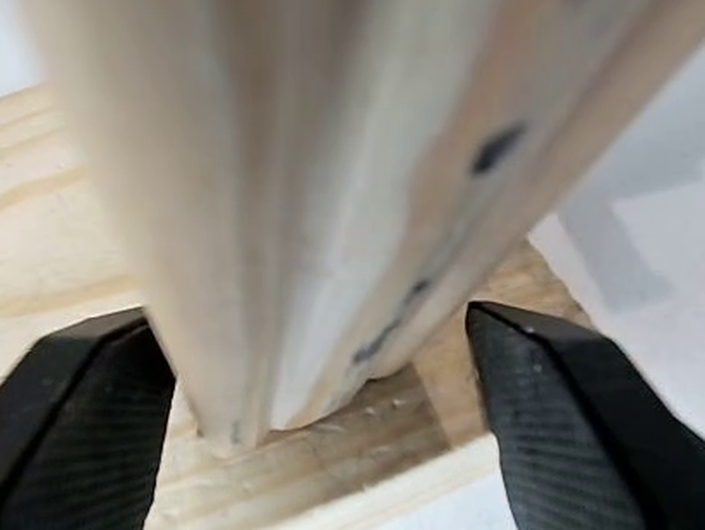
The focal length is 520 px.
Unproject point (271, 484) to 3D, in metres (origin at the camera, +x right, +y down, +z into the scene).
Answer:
(-0.015, 0.040, 0.092)

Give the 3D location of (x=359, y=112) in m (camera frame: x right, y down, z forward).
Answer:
(0.001, -0.013, 0.044)

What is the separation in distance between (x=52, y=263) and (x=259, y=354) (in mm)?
78

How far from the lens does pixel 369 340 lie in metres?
0.08

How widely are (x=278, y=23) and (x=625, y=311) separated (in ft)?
0.39

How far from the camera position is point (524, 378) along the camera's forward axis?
7.6cm

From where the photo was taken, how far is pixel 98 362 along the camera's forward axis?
6.6 cm

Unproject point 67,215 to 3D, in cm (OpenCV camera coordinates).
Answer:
(-7.1, -1.2, 12.6)

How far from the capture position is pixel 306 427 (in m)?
0.10

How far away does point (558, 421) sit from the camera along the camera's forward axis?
0.217 feet

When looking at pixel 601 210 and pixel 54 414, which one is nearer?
pixel 54 414

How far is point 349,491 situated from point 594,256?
9.0 centimetres

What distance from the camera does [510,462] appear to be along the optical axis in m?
0.08

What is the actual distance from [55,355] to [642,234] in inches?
5.45

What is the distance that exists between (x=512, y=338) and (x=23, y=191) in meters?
0.12

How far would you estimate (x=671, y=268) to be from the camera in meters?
0.13

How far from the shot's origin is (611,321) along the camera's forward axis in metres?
0.13

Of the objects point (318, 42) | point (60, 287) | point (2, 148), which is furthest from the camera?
point (2, 148)

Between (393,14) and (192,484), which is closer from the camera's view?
(393,14)

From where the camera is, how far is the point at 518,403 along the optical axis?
0.256 feet

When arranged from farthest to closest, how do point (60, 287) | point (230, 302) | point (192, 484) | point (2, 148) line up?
point (2, 148) → point (60, 287) → point (192, 484) → point (230, 302)

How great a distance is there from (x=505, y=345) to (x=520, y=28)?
5.0 cm
